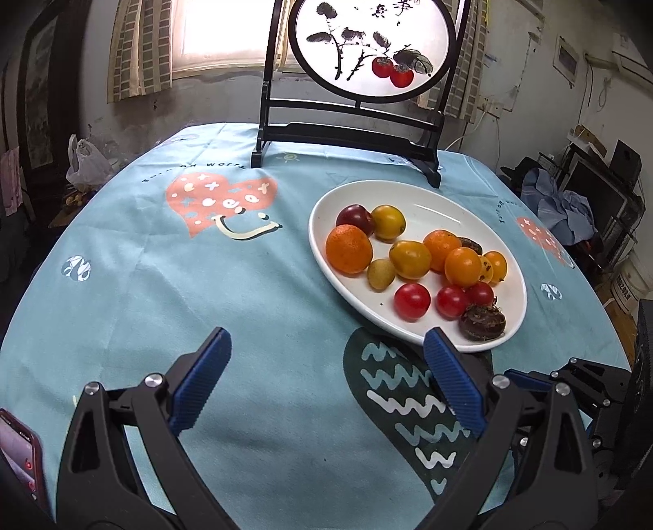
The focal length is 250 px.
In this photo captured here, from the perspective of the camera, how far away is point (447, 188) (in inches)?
17.59

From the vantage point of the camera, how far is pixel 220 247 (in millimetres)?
237

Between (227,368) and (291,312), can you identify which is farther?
(291,312)

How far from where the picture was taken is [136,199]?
0.26 m

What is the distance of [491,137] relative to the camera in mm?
997

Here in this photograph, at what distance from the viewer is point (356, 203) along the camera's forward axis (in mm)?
309

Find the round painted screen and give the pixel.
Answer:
(371, 45)

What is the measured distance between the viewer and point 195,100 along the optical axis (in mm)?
827

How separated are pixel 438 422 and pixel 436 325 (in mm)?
86

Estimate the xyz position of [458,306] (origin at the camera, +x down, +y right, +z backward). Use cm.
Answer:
(4.2, 11.6, -19.5)

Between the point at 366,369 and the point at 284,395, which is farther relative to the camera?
the point at 366,369

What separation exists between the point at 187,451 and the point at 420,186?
0.50 metres

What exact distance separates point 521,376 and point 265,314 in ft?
0.73

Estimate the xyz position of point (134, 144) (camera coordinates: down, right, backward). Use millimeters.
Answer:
(-563, -954, -876)

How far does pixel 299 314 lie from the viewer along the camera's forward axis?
0.656 feet

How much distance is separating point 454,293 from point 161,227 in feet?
1.02

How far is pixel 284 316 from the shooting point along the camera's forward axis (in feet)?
0.64
